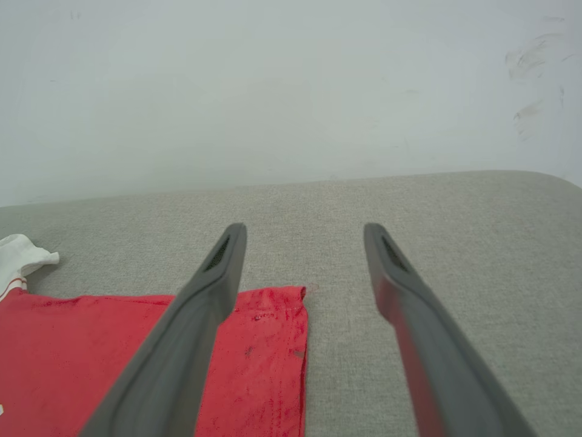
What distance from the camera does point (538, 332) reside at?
204mm

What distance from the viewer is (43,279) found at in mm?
317

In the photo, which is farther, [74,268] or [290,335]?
[74,268]

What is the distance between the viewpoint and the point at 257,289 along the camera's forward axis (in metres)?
0.253

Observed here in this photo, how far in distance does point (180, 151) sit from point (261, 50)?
25.8cm

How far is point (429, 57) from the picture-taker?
1.508ft

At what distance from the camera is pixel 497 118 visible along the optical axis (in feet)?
1.640

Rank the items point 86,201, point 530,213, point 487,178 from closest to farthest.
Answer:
point 530,213 < point 487,178 < point 86,201

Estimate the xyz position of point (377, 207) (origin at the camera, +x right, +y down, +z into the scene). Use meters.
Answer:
(0.102, -0.014, 0.348)

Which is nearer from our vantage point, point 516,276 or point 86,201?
point 516,276

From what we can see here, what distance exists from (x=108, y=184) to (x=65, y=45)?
281 mm

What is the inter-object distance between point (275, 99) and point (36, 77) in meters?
0.455

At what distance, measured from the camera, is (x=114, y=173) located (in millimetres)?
655

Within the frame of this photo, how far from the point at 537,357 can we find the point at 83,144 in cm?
78.0

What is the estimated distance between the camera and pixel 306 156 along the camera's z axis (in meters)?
0.584

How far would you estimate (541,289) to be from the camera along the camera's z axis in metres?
0.232

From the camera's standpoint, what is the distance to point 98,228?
39.0 cm

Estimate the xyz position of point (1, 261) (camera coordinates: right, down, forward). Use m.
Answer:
(-0.338, 0.050, 0.342)

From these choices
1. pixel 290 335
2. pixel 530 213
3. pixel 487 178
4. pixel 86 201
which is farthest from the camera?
pixel 86 201

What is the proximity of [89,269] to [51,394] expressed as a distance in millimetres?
136

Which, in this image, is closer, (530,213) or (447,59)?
(530,213)

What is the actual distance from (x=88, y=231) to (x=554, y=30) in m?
0.728

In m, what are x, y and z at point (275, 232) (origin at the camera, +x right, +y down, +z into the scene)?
(-0.017, 0.016, 0.329)
